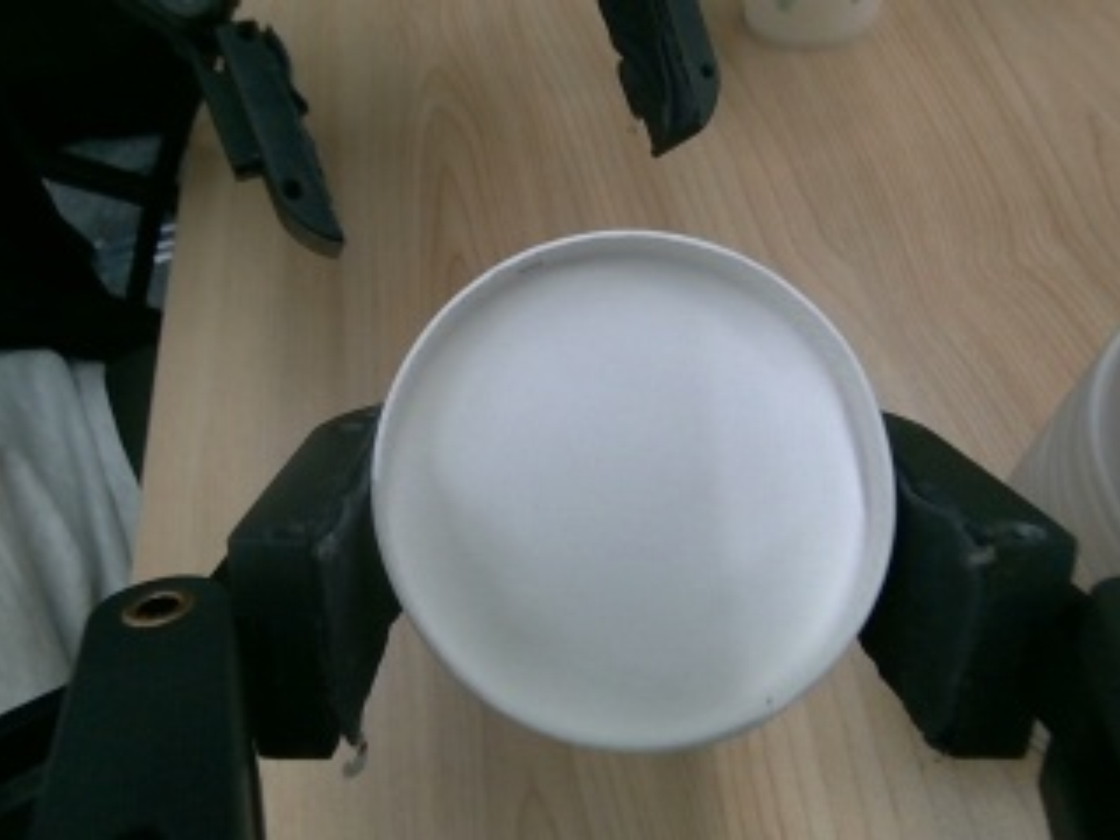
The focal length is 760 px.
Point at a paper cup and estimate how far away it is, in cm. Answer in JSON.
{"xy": [631, 474], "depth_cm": 7.5}
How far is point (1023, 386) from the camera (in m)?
0.216
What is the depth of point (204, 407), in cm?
28.0
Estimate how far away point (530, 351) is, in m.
0.075
